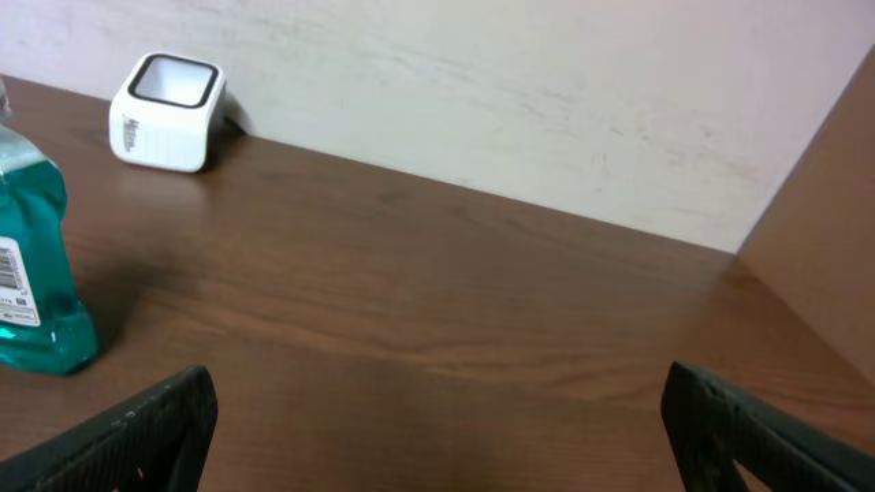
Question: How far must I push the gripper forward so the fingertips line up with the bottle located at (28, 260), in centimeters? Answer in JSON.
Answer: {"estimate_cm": 10.6}

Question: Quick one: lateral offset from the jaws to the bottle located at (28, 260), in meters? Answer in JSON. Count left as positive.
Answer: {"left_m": 0.185}

